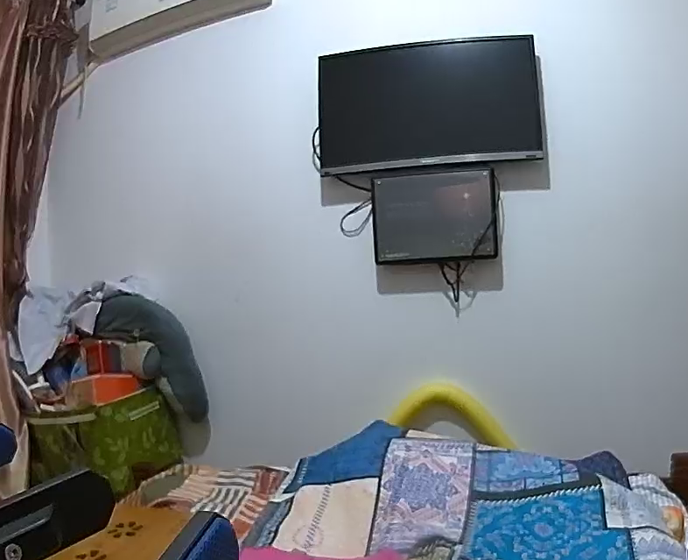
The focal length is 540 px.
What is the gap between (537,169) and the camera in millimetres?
1661

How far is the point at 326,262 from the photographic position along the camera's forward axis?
6.115 ft

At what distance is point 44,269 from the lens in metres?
2.190

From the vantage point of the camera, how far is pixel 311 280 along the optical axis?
6.165 ft

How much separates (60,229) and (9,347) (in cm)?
62.5

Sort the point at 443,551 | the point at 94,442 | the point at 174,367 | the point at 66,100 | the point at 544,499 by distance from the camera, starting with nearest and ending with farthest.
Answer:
the point at 443,551, the point at 544,499, the point at 94,442, the point at 174,367, the point at 66,100

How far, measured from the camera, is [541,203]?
5.445ft

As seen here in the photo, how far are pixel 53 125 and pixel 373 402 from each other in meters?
1.906

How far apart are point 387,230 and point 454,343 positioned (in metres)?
0.432

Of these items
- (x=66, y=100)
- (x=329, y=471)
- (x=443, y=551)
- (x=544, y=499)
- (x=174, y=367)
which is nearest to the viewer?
(x=443, y=551)

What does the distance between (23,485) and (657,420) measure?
2.228 metres

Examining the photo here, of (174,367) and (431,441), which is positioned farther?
(174,367)

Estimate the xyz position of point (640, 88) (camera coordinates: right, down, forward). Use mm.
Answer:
(950, -691, 1555)

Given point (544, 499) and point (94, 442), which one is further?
point (94, 442)

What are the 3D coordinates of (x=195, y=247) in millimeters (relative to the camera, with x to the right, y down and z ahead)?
(-565, -134, 2002)

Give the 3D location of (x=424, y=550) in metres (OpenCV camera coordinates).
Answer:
(0.107, 0.393, 0.712)

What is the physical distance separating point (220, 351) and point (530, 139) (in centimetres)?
130.9

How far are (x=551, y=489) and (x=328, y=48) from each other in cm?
164.5

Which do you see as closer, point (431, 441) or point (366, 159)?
point (431, 441)

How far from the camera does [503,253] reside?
1696 millimetres

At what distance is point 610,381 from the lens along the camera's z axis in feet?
5.262

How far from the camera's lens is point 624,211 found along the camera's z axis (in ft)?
5.193

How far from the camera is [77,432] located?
161.1cm
